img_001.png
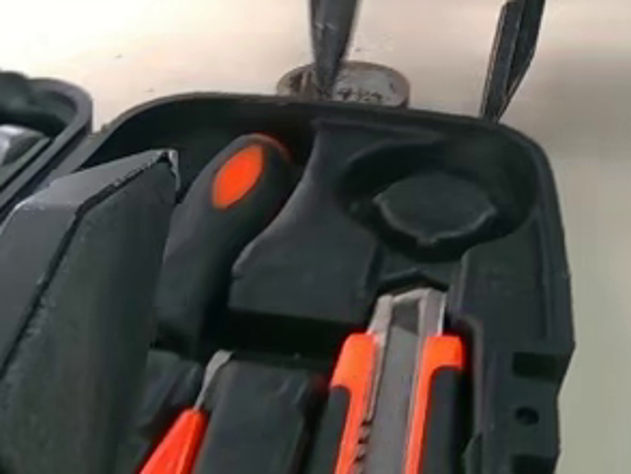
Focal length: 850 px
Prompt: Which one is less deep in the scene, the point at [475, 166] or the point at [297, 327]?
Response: The point at [297, 327].

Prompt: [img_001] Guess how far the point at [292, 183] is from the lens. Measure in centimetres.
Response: 26.2 cm.

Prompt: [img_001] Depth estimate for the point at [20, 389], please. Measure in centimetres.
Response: 6.5 cm.

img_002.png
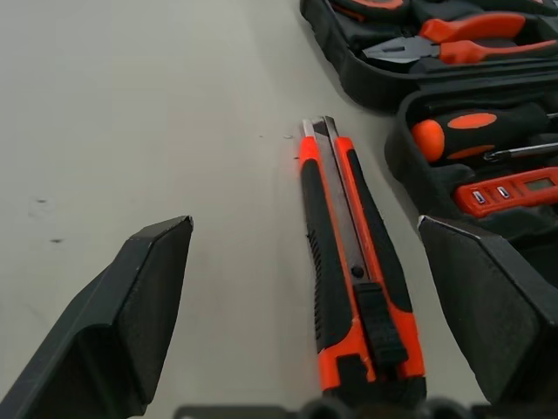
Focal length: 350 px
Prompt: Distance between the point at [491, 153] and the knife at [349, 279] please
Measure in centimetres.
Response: 11.4 cm.

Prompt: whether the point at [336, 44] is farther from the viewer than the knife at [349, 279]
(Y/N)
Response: Y.

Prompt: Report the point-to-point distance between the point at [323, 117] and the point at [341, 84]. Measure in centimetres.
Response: 3.8 cm.

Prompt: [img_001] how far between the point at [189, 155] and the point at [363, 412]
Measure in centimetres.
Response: 12.3 cm.

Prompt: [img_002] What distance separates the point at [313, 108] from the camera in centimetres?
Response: 20.5 cm.

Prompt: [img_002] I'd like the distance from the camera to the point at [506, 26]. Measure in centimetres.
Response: 24.1 cm.

